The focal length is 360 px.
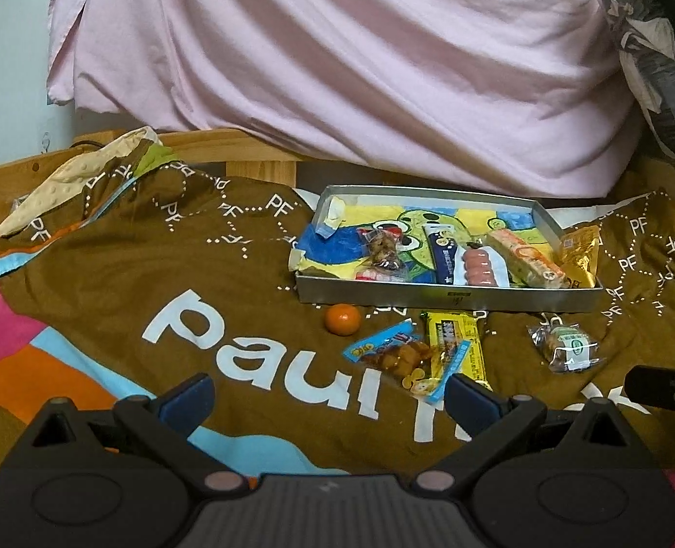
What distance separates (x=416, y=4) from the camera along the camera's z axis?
0.467 metres

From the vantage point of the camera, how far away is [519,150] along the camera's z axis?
531mm

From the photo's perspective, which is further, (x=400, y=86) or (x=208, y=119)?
(x=208, y=119)

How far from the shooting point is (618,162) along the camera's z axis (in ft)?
1.746

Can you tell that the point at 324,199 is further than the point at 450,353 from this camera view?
Yes

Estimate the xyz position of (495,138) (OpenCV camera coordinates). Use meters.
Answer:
(0.262, -0.226, 0.527)

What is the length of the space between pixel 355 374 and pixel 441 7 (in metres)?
0.605

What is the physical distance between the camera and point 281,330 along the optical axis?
297mm

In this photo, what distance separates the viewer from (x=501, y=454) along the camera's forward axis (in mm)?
66

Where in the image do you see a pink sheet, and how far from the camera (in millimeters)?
[352,74], 475 millimeters

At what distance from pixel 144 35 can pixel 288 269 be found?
1.684ft

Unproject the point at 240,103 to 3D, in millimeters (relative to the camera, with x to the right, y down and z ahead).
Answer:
(-154, -276, 518)

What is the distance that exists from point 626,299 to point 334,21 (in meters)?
0.598

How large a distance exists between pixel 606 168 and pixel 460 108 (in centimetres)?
32.9

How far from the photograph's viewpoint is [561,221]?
1.647 feet

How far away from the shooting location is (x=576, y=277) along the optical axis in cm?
35.2

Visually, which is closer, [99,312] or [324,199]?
[99,312]

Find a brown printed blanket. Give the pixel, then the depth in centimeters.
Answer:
(143,292), 26.0 centimeters

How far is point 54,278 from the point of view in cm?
23.5
